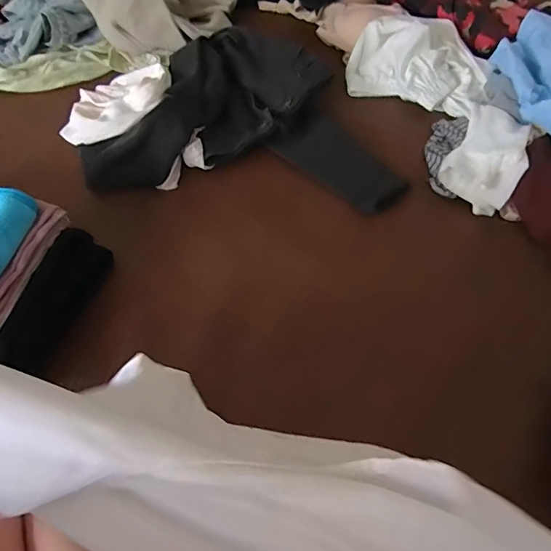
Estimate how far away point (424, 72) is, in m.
0.841
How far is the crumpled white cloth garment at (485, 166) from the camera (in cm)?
72.9
